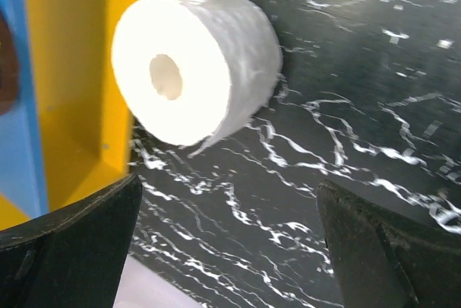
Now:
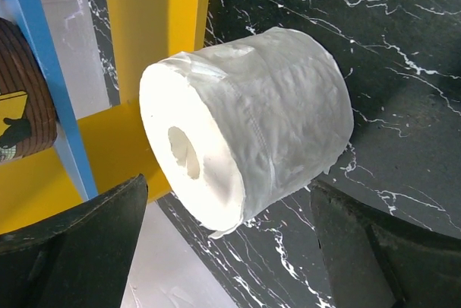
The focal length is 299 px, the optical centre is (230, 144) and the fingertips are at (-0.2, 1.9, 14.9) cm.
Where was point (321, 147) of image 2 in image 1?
[266, 65]
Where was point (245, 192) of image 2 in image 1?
[231, 81]
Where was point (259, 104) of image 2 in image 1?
[227, 24]
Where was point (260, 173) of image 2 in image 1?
[237, 68]
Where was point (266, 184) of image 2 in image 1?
[241, 80]
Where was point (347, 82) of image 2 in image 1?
[273, 25]
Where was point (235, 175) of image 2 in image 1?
[223, 67]
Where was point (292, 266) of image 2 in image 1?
[245, 213]
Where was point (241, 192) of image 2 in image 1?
[228, 80]
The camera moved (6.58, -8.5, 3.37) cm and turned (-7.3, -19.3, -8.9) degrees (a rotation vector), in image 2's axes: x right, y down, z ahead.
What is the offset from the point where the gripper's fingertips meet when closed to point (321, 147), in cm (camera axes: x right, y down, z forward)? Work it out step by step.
Same point in image 1: (266, 65)
Lens distortion: small
Corrected for the turn = (266, 65) rotated by (7.3, 19.3, 8.9) degrees = (399, 27)
Disparity in y = 27 − 147 = -120 px
Pixels from centre = 27 − 144 = -117 px
Depth = (focal length × move down − pixels from centre × move ahead) / disparity = (299 × (-8.5) − (-117) × 3.37) / (-120) = (-2541.5 − (-394.29)) / (-120) = -2147.21 / (-120) = 17.9 cm
Right of the camera = (x − centre x) × depth / focal length = (321 − 230) × 17.9 / 299 = 5.4 cm
Down from the camera = (y − centre y) × depth / focal length = (147 − 144) × 17.9 / 299 = 0.2 cm
From the fingertips = (right, down, depth) − fingertips = (5.4, 0.2, 17.9) − (-0.2, 1.9, 14.9) = (5.6, -1.7, 3.0) cm
Would the fingertips close on that exact spot? no
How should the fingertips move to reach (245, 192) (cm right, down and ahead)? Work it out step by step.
Same point in image 1: (231, 81)
Lens distortion: small
Corrected for the turn = (231, 81) rotated by (7.3, 19.3, 8.9) degrees = (352, 43)
Disparity in y = 43 − 192 = -149 px
Pixels from centre = 43 − 144 = -101 px
Depth = (focal length × move down − pixels from centre × move ahead) / disparity = (299 × (-8.5) − (-101) × 3.37) / (-149) = (-2541.5 − (-340.37)) / (-149) = -2201.13 / (-149) = 14.8 cm
Right of the camera = (x − centre x) × depth / focal length = (245 − 230) × 14.8 / 299 = 0.7 cm
Down from the camera = (y − centre y) × depth / focal length = (192 − 144) × 14.8 / 299 = 2.4 cm
From the fingertips = (right, down, depth) − fingertips = (0.7, 2.4, 14.8) − (-0.2, 1.9, 14.9) = (0.9, 0.5, -0.1) cm
Would the fingertips close on that exact spot? yes
